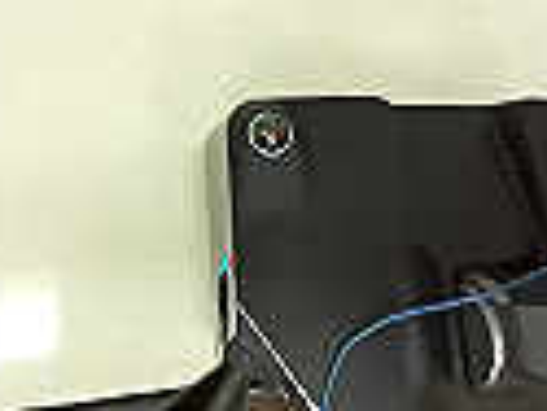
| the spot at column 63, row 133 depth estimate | 734 millimetres |
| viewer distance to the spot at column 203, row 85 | 773 millimetres |
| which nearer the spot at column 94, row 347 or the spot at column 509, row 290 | the spot at column 509, row 290 |
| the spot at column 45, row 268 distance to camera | 702 millimetres |
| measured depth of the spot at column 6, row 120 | 726 millimetres |
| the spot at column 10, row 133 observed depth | 724 millimetres |
